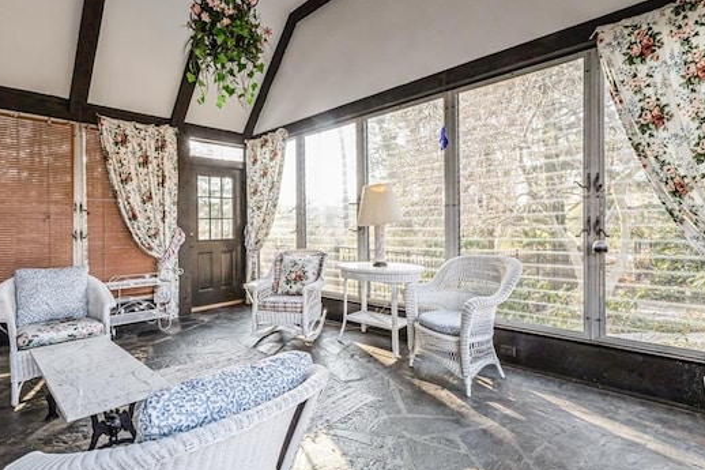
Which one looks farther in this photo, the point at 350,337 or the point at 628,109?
the point at 350,337

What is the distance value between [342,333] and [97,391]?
2573mm

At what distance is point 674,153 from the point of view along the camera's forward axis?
2435mm

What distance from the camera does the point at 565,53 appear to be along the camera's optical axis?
297 centimetres

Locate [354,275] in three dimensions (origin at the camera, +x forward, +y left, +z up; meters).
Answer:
(3.52, -0.01, -0.38)

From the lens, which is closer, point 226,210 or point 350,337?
point 350,337

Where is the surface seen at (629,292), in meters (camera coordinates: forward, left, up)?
(2.73, -1.89, -0.40)

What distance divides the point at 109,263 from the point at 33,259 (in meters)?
0.75

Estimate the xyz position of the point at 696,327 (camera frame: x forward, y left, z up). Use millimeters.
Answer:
(2489, -2118, -578)

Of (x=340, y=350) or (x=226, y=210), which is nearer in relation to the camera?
(x=340, y=350)

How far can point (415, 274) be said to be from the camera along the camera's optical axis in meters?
3.35

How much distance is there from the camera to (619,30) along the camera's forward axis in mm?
2627

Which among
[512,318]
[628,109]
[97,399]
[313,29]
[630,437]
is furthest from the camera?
[313,29]

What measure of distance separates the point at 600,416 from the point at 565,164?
5.69 feet

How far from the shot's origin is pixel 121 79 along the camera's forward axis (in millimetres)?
4287

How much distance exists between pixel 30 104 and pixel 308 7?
3369 mm

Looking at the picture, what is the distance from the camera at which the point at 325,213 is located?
485 cm

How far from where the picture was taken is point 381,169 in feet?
13.9

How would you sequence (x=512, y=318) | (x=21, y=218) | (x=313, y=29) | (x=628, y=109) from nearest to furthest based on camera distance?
1. (x=628, y=109)
2. (x=512, y=318)
3. (x=21, y=218)
4. (x=313, y=29)

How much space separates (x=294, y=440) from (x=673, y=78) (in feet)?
9.60

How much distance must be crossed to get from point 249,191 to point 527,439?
179 inches

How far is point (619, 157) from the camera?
9.02 ft

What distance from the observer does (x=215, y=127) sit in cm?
534
